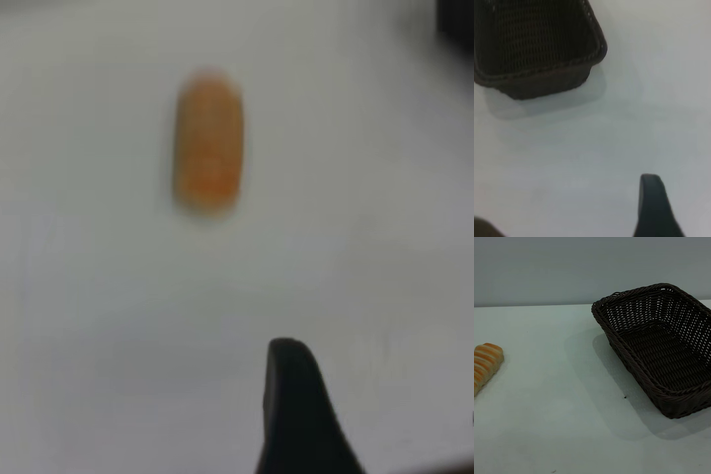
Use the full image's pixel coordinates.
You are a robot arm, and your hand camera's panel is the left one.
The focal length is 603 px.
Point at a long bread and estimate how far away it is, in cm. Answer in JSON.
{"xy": [209, 141], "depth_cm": 52.1}
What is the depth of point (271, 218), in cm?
53.0
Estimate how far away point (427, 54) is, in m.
0.62
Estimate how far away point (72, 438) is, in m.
0.44
